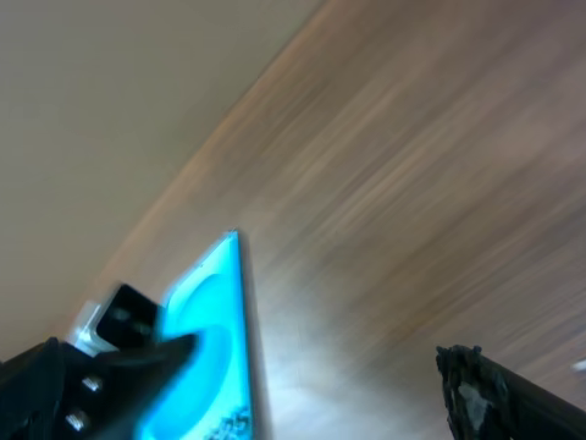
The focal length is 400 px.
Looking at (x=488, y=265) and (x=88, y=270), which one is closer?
(x=488, y=265)

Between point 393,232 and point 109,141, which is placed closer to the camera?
point 393,232

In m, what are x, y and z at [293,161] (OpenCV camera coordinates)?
(0.000, -0.077, 0.527)

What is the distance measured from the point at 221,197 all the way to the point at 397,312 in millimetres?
289

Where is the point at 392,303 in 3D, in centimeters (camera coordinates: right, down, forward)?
(10.5, 9.0, 43.6)

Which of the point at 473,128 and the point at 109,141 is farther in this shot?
the point at 109,141

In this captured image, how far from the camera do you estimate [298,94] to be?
21.28 inches

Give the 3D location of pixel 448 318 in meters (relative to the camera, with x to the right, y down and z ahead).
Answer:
(0.153, 0.098, 0.409)

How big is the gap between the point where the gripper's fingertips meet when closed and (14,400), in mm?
50

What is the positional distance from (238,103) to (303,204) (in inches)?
7.82

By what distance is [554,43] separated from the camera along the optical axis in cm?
40.8

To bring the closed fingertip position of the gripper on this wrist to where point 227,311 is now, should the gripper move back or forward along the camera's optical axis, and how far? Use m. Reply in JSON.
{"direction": "forward", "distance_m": 0.104}

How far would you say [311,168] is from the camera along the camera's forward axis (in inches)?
20.17

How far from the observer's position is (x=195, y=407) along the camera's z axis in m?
0.17

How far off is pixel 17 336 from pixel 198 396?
728 mm

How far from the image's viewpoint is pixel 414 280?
0.43m

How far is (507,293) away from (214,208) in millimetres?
378

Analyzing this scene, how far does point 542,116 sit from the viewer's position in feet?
1.32

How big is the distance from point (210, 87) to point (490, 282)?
41.5 cm

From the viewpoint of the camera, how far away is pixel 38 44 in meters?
0.37

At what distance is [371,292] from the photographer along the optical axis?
1.473 ft

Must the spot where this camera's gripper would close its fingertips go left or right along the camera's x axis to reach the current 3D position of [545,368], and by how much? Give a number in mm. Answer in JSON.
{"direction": "right", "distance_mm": 229}

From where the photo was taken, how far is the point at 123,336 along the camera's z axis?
0.24 meters

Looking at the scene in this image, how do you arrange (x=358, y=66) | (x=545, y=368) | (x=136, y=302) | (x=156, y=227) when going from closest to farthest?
(x=136, y=302), (x=545, y=368), (x=358, y=66), (x=156, y=227)

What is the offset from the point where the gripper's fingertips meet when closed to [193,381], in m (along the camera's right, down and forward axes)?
(-0.036, 0.039, 0.082)

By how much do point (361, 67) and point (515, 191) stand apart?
0.753ft

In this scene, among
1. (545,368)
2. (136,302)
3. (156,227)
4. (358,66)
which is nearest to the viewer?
(136,302)
